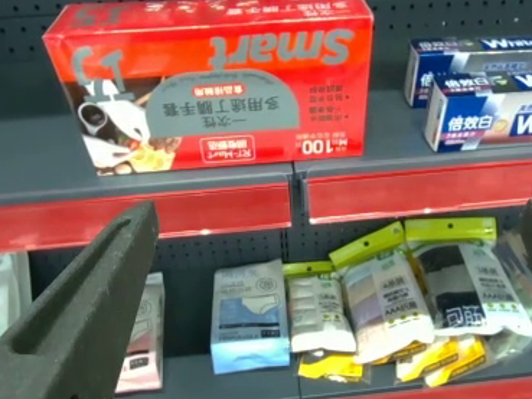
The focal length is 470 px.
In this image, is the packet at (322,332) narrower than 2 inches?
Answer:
No
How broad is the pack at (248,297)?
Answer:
Approx. 4.8 inches
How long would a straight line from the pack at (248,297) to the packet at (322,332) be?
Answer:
Approx. 5.4 inches
